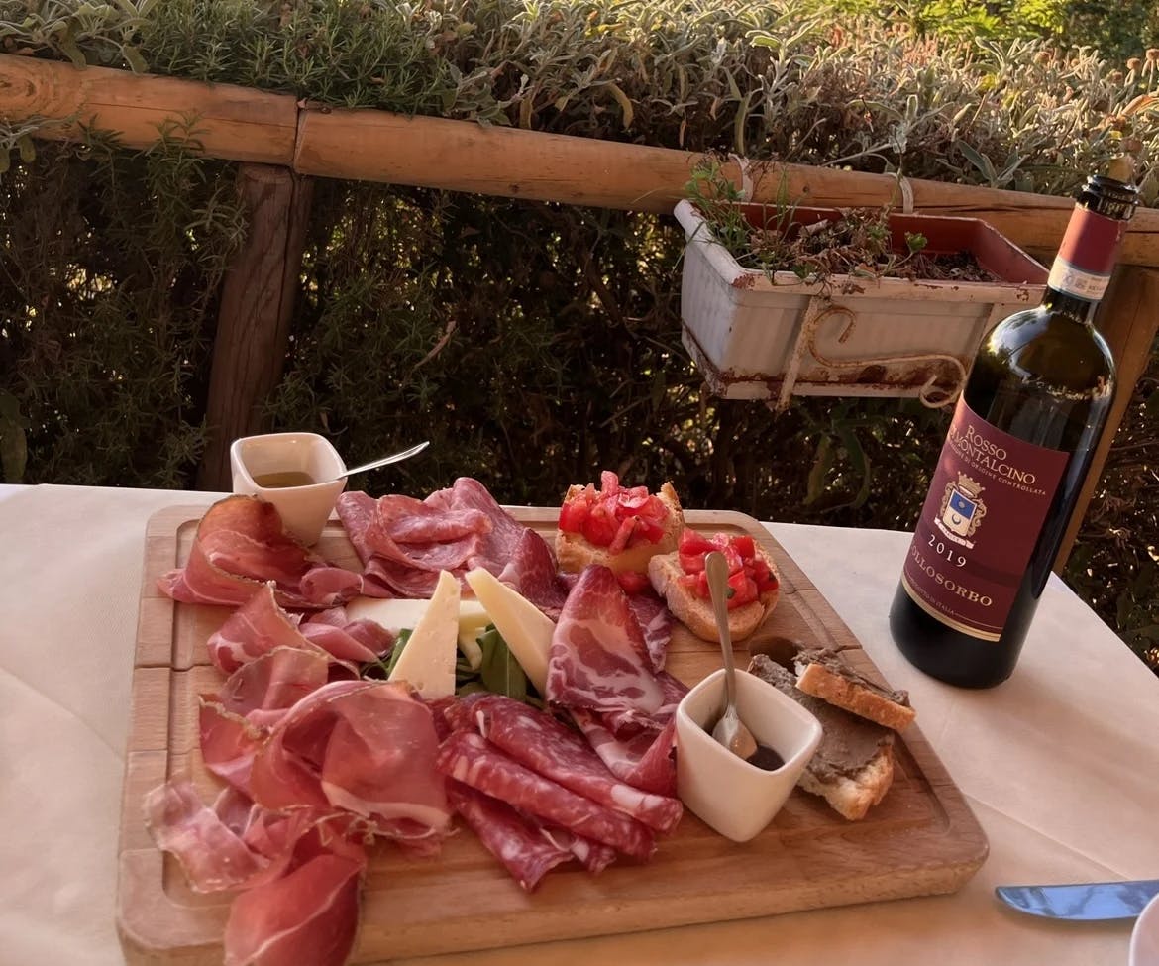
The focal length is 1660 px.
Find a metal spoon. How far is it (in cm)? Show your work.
Position in the image: (728, 719)
Endpoints: (714, 550), (740, 756)
Apparent size = sqrt((740 - 714)^2 + (756 - 550)^2) = 208 px
Physical size: about 11.0 cm
Distance from the camera = focal length * physical size / apparent size = 1660 * 11.0 / 208 = 87.8 cm
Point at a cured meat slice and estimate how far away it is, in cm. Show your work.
Position in the image: (539, 794)
Endpoints: (440, 747), (653, 849)
Apparent size = sqrt((653 - 440)^2 + (849 - 747)^2) = 236 px
Physical size: about 11.9 cm
Distance from the camera = focal length * physical size / apparent size = 1660 * 11.9 / 236 = 83.7 cm
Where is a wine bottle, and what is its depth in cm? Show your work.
Position in the image: (1014, 463)
Endpoints: (941, 679), (1115, 170)
Apparent size = sqrt((1115 - 941)^2 + (679 - 170)^2) = 538 px
Physical size: about 30.7 cm
Distance from the camera = focal length * physical size / apparent size = 1660 * 30.7 / 538 = 94.7 cm
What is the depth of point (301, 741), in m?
0.822
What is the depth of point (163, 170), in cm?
127.2
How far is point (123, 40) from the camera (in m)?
1.224
